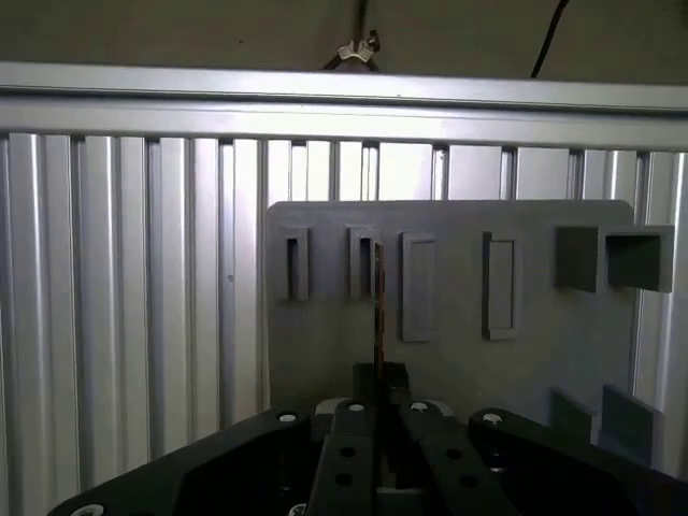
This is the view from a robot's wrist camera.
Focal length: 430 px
> The spot at pixel (661, 230) — depth (m)?
0.199
> What is the distance between the camera and the spot at pixel (267, 306) (m)?
0.231
> What's the as-the-crow-flies distance from the spot at pixel (364, 374) to the spot at pixel (403, 496) (m)?
0.070
> farther from camera: the spot at pixel (364, 374) or the spot at pixel (403, 496)?
spot at pixel (364, 374)
